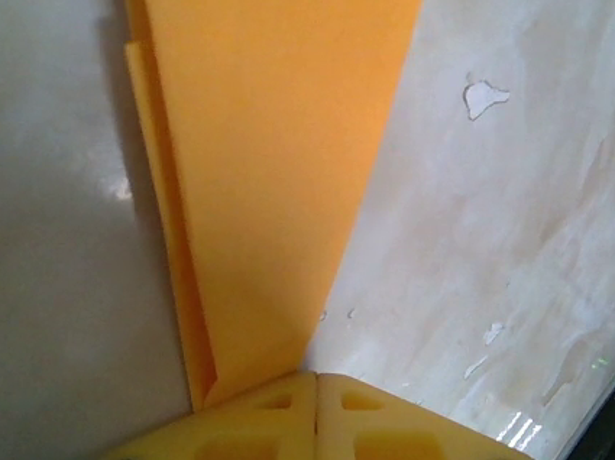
**Give me the range from the camera to the surface at x=531, y=135. Give it in inches. Roughly is fine. Don't use digits.**
Five inches.

**Give me the depth of the surface at x=575, y=355. Give it in inches. Roughly is fine. Don't use digits.**
Nine inches.

**How far does the camera sit from the surface at x=455, y=26? Give it in inches. Roughly is fine. Don't use digits.**
Three inches.

**depth from camera for the surface at x=512, y=51
Give it in inches. Roughly is fine. Don't use digits.**
Four inches.

**What is the Euclidean distance between the surface at x=512, y=51 and the surface at x=575, y=355? Give it in inches. Roughly is fine. Don't use digits.**
Six inches.

**What's the camera depth reading for the surface at x=462, y=178? Give it in inches. Roughly is fine. Don't use digits.**
Four inches.

**how far is the surface at x=455, y=26 from the surface at x=185, y=265 in real life
Give it in inches. Roughly is fine. Don't use digits.**
Two inches.

**Distance, the surface at x=531, y=135 to the surface at x=290, y=123? Give it in inches. Roughly is fine. Don't use digits.**
Three inches.

